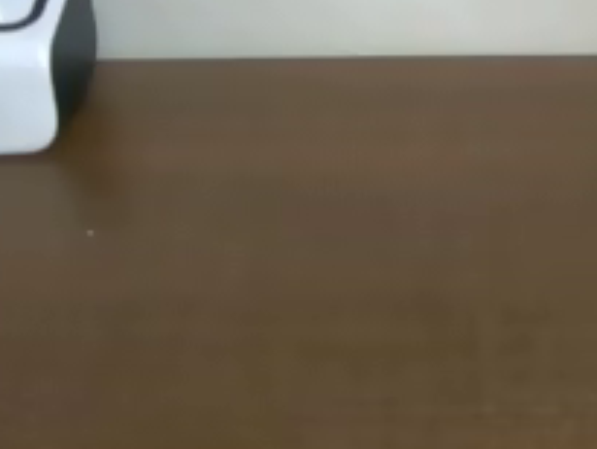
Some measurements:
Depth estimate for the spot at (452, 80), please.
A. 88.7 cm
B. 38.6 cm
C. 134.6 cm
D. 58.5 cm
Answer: D.
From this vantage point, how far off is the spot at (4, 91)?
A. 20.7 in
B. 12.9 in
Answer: A.
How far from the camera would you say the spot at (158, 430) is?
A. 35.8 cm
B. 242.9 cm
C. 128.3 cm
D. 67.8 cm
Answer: A.
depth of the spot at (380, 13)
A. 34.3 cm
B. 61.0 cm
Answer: B.
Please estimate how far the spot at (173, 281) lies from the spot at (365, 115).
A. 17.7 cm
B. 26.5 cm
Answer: A.
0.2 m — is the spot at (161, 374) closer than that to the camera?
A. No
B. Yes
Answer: A.
